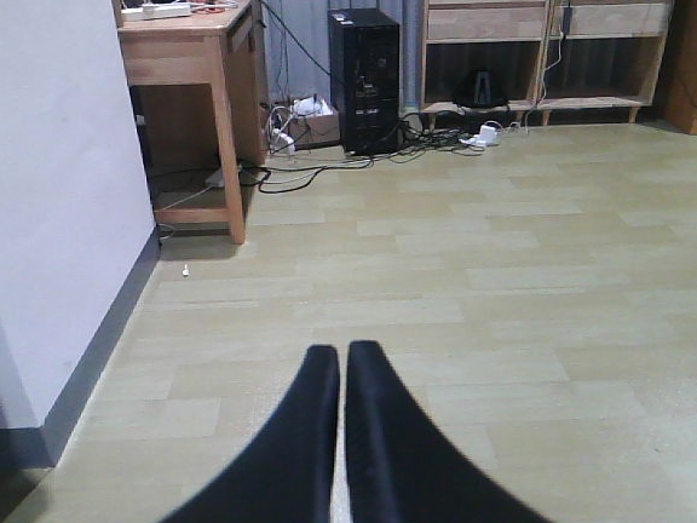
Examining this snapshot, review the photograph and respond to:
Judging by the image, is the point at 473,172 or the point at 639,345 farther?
the point at 473,172

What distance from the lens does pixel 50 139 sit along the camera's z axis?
1255 millimetres

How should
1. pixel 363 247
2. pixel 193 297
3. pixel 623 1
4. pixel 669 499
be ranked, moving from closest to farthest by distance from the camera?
pixel 669 499
pixel 193 297
pixel 363 247
pixel 623 1

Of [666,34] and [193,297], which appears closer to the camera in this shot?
[193,297]

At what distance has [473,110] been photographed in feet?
10.013

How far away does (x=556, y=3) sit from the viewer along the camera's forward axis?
9.091 feet

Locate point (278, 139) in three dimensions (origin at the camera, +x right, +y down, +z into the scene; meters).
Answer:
(-0.334, -0.585, 2.846)

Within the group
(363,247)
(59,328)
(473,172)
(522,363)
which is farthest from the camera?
(473,172)

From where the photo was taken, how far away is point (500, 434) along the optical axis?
1.310 metres

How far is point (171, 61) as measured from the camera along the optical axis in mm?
1762

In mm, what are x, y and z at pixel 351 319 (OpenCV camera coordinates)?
(9, 160, 1677)

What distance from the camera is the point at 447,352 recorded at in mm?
1547

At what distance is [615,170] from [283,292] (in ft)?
5.345

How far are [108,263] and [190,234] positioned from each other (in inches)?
23.30

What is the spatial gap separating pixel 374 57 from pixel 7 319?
6.284 ft

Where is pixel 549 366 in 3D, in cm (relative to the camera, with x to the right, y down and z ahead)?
(49.5, 25.7, 149.8)

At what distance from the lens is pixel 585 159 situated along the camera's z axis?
2.711 meters

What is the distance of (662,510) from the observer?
1145 mm

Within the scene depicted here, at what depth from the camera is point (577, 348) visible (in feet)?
5.096

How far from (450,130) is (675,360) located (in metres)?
1.791

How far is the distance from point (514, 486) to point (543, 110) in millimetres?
2344

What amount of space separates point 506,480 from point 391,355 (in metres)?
0.433

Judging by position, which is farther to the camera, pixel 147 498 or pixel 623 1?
pixel 623 1
